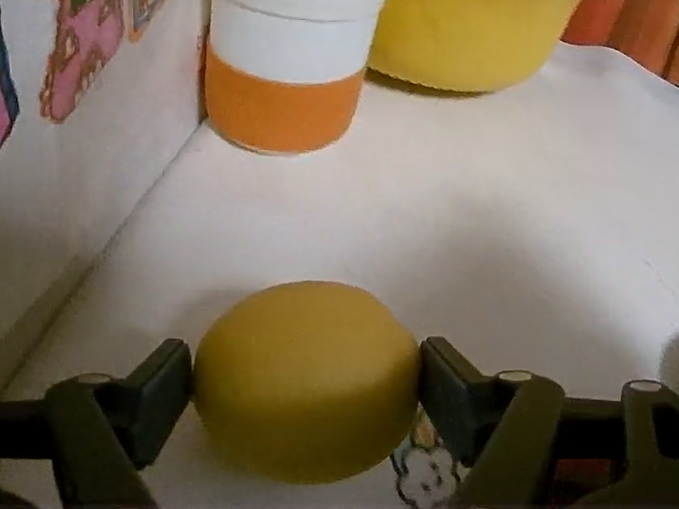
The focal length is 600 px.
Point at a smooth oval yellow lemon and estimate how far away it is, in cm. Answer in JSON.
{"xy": [304, 373], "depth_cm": 13.9}
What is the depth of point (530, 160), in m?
0.33
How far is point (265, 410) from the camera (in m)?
0.14
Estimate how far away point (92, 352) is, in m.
0.19
